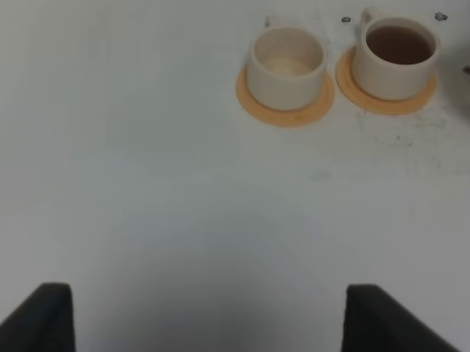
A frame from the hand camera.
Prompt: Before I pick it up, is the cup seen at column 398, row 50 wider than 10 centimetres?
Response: No.

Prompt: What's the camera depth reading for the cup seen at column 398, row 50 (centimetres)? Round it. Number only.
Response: 45

